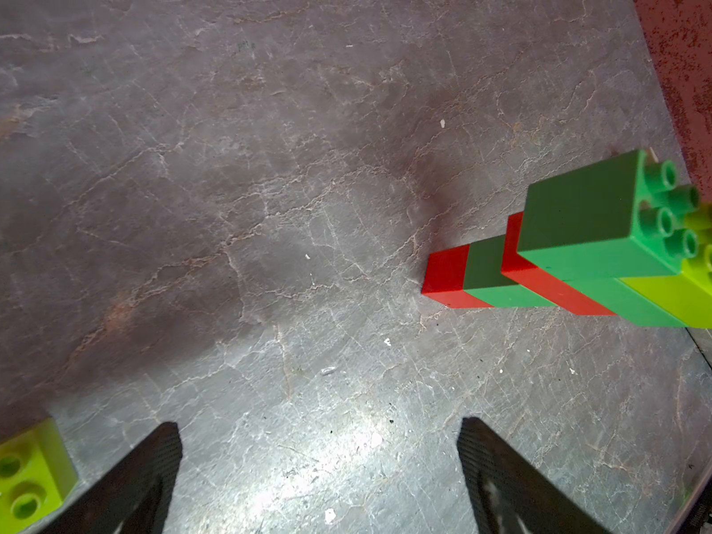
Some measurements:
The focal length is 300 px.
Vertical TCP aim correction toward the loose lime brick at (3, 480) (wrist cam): down
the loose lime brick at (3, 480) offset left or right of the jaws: 0.12 meters left
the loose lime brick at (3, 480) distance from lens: 0.11 meters
